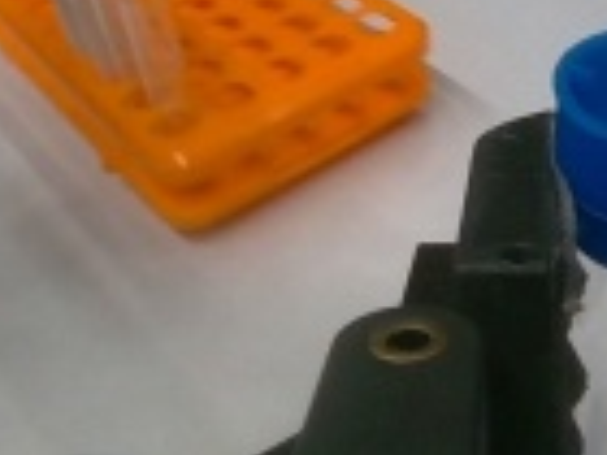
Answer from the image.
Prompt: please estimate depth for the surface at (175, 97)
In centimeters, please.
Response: Approximately 36.1 centimeters.

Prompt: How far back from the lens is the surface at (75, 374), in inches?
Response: Approximately 13.7 inches.

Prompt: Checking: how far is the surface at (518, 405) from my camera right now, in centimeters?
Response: Approximately 7.7 centimeters.

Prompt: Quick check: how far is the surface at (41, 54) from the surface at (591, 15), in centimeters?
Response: Approximately 24.9 centimeters.

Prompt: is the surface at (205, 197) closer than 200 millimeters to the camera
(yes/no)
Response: No.

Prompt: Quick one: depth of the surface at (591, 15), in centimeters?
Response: Approximately 44.6 centimeters.

